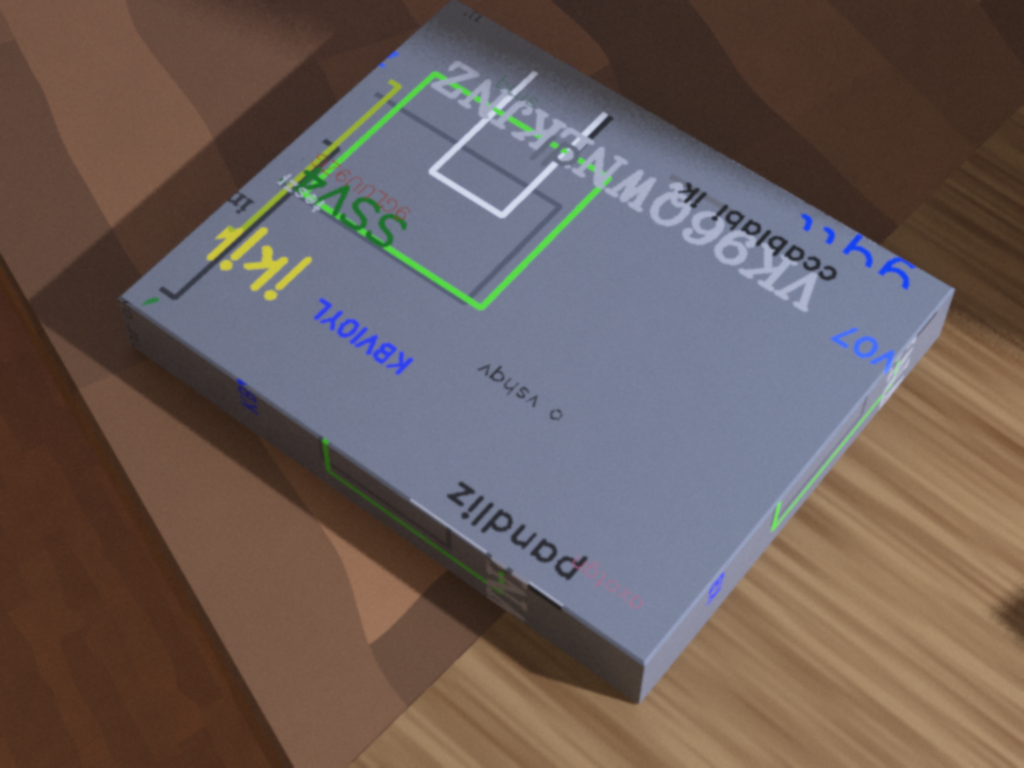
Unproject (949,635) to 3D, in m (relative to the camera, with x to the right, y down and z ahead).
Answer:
(0.116, 0.067, 0.520)

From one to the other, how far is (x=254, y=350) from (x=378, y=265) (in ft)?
0.145

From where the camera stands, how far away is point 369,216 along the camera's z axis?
0.566 meters

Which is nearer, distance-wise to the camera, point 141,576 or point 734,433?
point 734,433

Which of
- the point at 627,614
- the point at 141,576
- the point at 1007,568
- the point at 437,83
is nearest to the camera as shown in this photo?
the point at 627,614

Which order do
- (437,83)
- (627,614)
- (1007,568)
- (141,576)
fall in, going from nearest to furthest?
(627,614), (1007,568), (437,83), (141,576)

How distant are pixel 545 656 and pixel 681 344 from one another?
95mm

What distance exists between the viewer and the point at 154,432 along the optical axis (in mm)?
554

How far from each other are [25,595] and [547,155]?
37.05 inches

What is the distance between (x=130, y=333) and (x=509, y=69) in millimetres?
141

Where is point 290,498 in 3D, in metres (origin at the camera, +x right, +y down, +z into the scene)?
(-0.061, 0.032, 0.542)

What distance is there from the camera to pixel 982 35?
641 millimetres

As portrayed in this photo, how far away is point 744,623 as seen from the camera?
1.711 ft

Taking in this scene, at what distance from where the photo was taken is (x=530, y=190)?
572 mm

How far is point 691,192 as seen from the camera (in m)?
0.572

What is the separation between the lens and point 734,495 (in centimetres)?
51.5

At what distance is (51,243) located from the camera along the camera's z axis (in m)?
0.591

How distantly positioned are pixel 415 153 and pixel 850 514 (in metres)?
0.165

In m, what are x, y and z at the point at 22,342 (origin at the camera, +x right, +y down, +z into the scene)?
(-0.386, -0.033, 1.543)

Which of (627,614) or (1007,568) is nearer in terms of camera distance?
(627,614)

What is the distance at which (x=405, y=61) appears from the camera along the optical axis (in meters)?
0.600

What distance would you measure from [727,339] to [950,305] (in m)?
0.080

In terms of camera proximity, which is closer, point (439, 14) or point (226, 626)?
point (226, 626)
